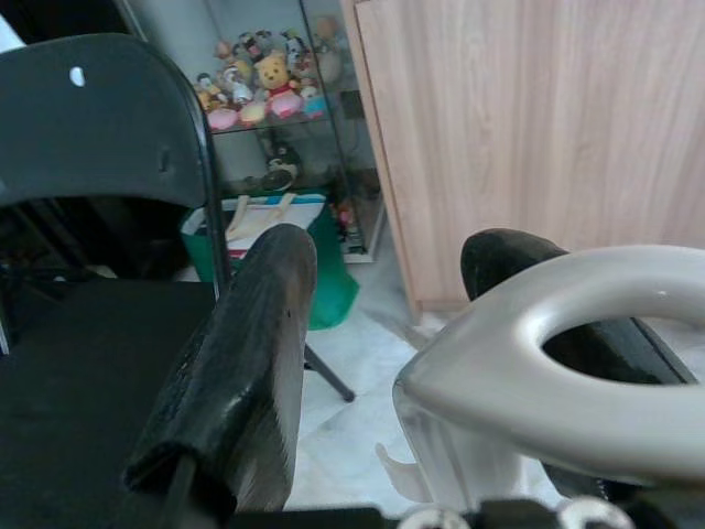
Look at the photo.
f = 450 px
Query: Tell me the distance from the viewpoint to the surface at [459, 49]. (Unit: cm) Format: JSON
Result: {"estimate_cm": 60.4}
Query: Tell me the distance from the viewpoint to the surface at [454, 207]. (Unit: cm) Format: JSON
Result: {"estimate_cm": 78.7}
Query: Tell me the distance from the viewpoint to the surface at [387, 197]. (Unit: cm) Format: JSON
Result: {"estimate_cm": 80.7}
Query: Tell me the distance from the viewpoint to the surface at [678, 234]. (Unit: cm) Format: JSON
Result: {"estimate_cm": 72.6}
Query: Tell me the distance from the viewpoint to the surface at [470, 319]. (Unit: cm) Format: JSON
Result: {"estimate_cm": 7.8}
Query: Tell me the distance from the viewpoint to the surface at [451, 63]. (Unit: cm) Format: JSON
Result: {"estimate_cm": 62.0}
